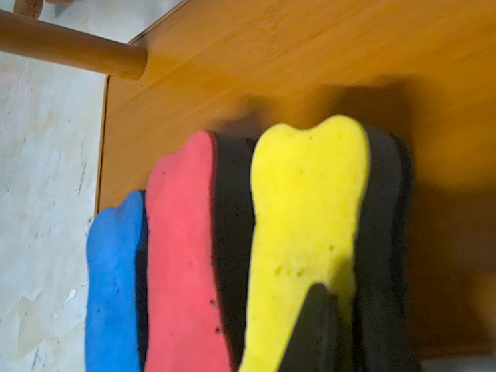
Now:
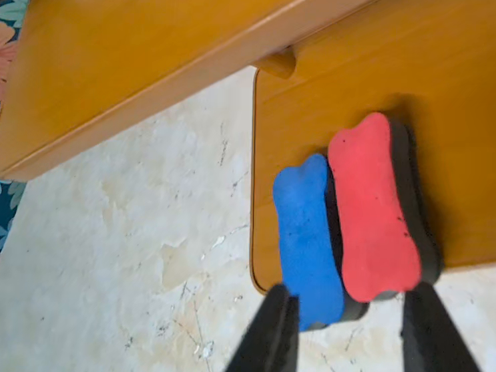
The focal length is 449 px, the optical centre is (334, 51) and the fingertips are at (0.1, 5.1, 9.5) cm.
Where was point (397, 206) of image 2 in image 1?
[212, 281]
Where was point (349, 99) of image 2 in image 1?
[198, 106]
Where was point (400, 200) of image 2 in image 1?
[217, 270]
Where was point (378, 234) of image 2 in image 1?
[187, 325]
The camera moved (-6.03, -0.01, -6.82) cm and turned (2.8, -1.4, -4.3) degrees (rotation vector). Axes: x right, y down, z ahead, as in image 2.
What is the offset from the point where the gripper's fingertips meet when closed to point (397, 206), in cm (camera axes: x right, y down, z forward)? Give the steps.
Same point in image 1: (212, 281)
Lens distortion: small
With the camera's turn undone = (212, 281) rotated by (-2.8, 1.4, 4.3) degrees = (203, 298)
Disparity in x = 203 - 397 = -194 px
Pixels from centre = 203 - 334 = -131 px
Depth = (focal length * move right - pixels from centre * move ahead) / disparity = (449 * (-6.03) - (-131) * (-6.82)) / (-194) = (-2707.47 - 893.42) / (-194) = -3600.89 / (-194) = 18.6 cm
Right of the camera ≈ 2.6 cm
Down from the camera ≈ 6.0 cm
Offset = (right, down, depth) - fingertips = (2.6, 6.0, 18.6) - (0.1, 5.1, 9.5) = (2.5, 0.9, 9.1) cm
Is that point where the fingertips would close? no
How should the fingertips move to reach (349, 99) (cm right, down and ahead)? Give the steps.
Same point in image 1: (198, 106)
Lens distortion: small
With the camera's turn undone = (198, 106) rotated by (-2.8, 1.4, 4.3) degrees = (204, 118)
Disparity in x = 204 - 349 = -145 px
Pixels from centre = 204 - 334 = -130 px
Depth = (focal length * move right - pixels from centre * move ahead) / disparity = (449 * (-6.03) - (-130) * (-6.82)) / (-145) = (-2707.47 - 886.6) / (-145) = -3594.07 / (-145) = 24.8 cm
Right of the camera ≈ 0.8 cm
Down from the camera ≈ 2.5 cm
Offset = (right, down, depth) - fingertips = (0.8, 2.5, 24.8) - (0.1, 5.1, 9.5) = (0.7, -2.6, 15.3) cm
Is that point where the fingertips would close? no
